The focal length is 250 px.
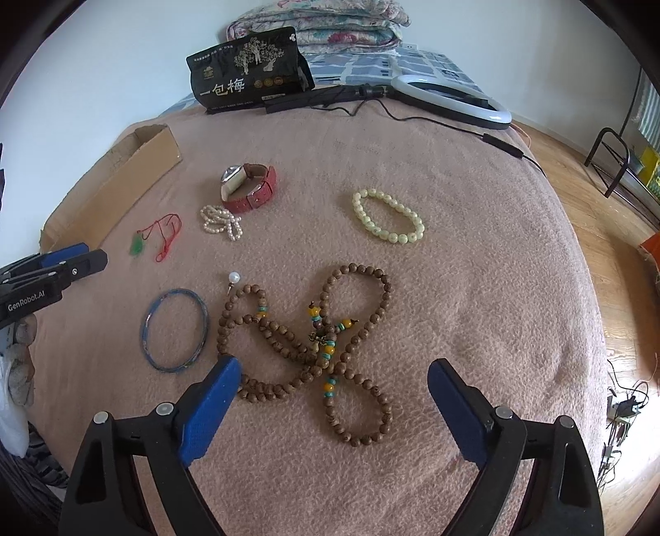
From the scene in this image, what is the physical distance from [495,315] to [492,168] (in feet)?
0.671

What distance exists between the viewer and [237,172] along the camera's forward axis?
235 mm

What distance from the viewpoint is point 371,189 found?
0.221 metres

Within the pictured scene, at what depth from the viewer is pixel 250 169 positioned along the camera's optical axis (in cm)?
24.1

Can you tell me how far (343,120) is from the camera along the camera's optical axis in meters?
0.314

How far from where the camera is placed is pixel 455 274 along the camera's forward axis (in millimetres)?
180

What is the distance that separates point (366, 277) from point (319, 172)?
135 millimetres

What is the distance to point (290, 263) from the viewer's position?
7.62 inches

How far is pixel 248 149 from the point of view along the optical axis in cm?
29.0

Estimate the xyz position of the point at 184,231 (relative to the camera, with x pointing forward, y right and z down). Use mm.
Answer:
(223, -150, -55)

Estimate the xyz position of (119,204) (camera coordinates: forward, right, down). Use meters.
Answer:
(0.239, -0.284, -0.109)

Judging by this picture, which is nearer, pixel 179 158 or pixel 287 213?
pixel 287 213

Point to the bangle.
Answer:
[173,330]

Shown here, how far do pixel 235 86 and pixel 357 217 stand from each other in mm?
382

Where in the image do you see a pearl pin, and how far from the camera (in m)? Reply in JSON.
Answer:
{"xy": [234, 278], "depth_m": 0.185}

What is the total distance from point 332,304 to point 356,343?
3.3cm

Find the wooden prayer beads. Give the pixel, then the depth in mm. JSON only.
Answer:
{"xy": [313, 337], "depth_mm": 164}

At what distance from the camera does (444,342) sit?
157 mm

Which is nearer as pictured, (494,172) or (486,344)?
(486,344)

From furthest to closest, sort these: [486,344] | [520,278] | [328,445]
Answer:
[520,278] > [486,344] > [328,445]
